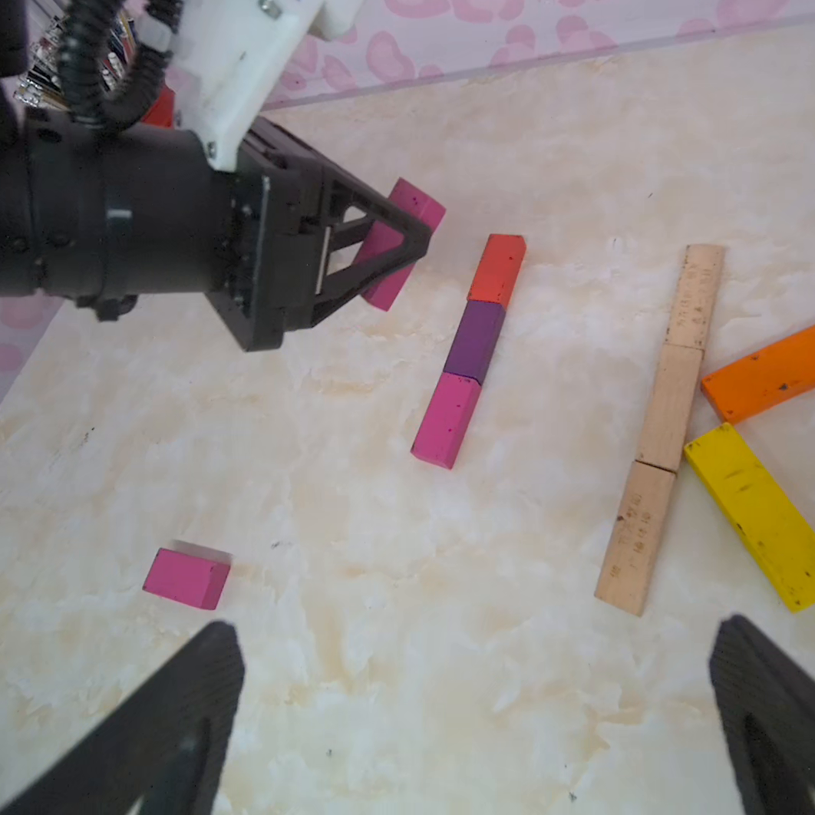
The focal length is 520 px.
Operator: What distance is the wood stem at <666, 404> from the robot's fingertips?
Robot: The gap is 25.3 cm.
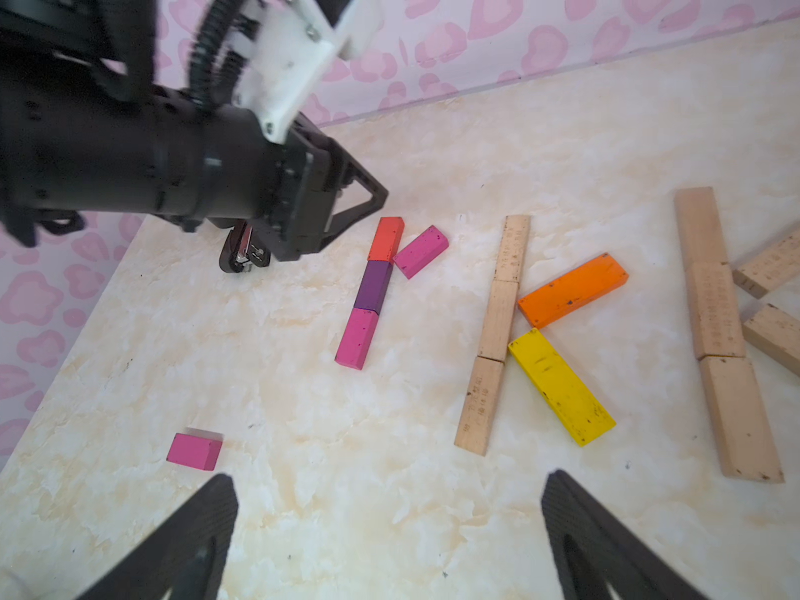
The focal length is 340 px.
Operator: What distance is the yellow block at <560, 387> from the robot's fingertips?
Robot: The gap is 23.0 cm.
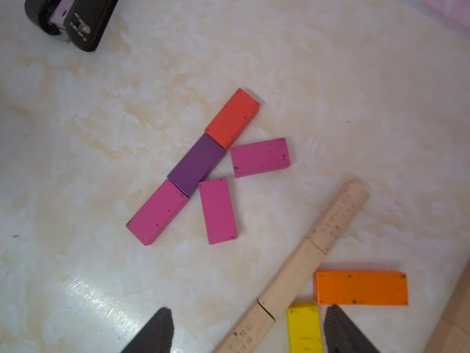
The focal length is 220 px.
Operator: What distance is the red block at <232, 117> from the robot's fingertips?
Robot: The gap is 19.3 cm.
